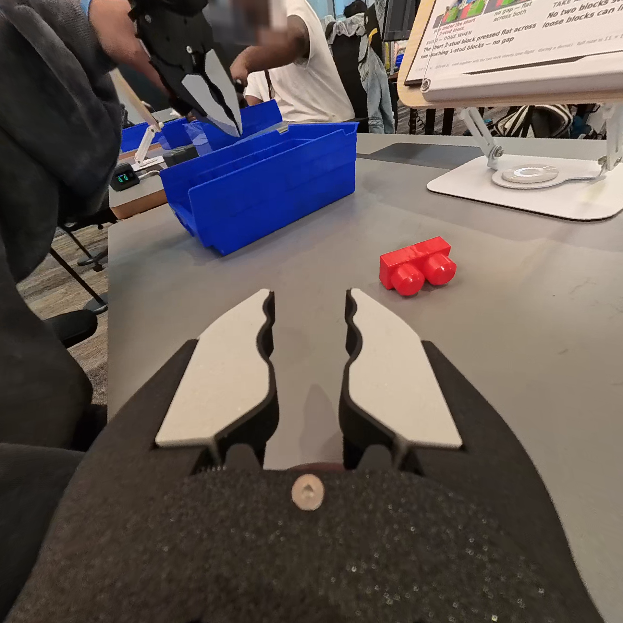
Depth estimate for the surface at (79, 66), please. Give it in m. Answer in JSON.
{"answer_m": 0.30}
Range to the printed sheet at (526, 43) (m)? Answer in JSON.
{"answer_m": 0.25}
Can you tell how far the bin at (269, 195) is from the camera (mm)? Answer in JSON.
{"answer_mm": 381}
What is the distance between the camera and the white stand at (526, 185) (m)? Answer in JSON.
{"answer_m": 0.34}
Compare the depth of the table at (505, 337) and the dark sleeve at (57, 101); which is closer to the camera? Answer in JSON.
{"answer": "table"}
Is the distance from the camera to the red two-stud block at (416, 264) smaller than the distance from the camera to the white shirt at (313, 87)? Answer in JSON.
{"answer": true}
